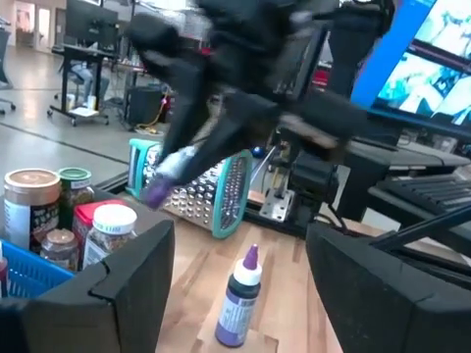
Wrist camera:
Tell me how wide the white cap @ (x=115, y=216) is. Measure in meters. 0.043 metres
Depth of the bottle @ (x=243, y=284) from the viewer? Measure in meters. 0.319 metres
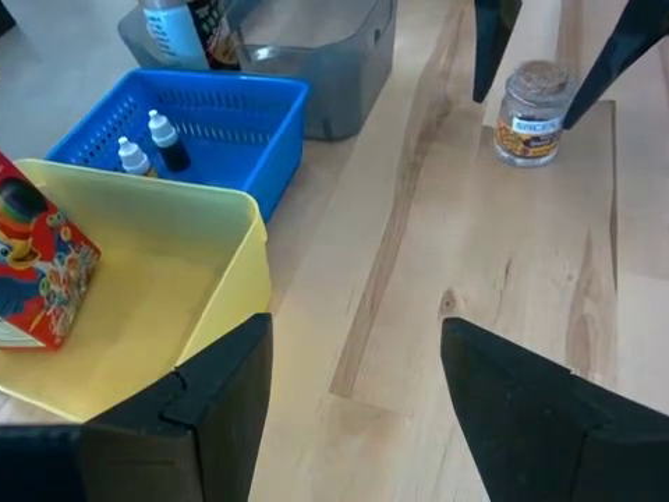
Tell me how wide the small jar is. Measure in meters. 0.037 metres
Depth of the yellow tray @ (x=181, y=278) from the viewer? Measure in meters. 0.289 metres
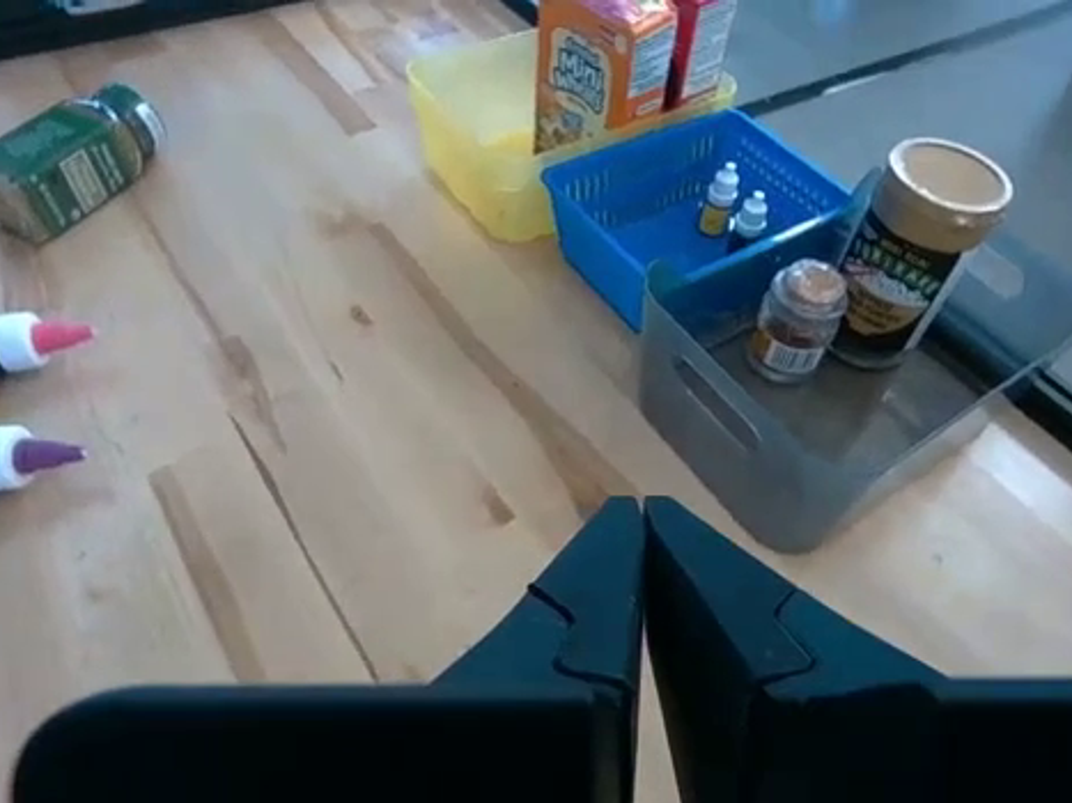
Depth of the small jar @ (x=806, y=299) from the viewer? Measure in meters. 0.369 metres
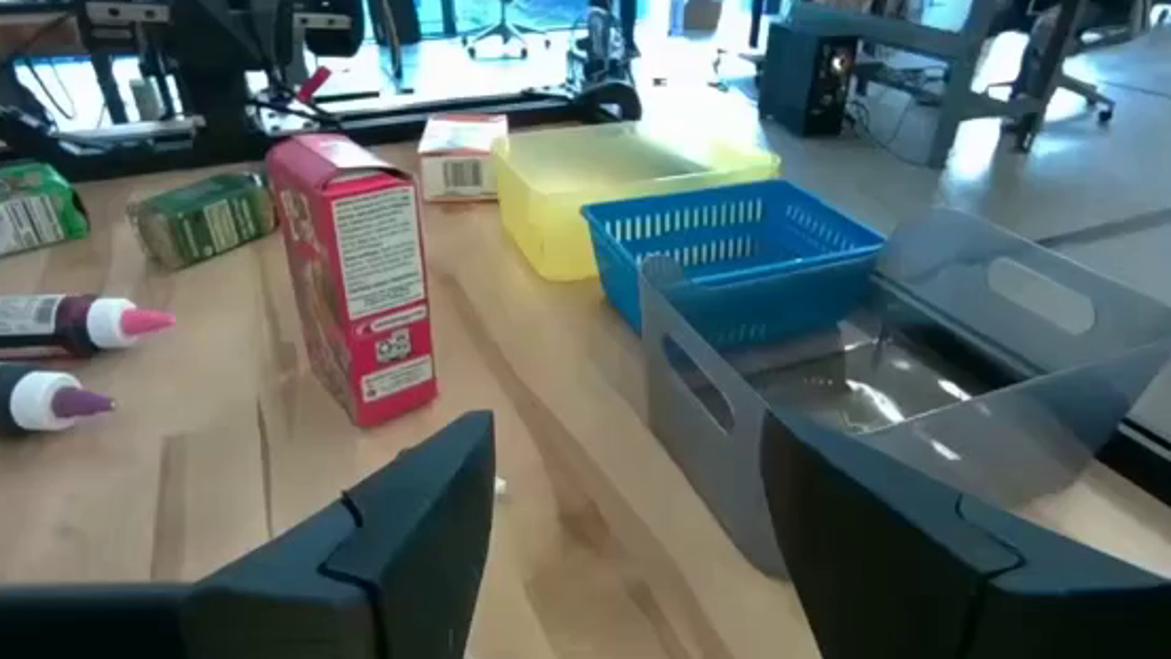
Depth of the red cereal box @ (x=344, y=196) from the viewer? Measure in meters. 0.278 metres
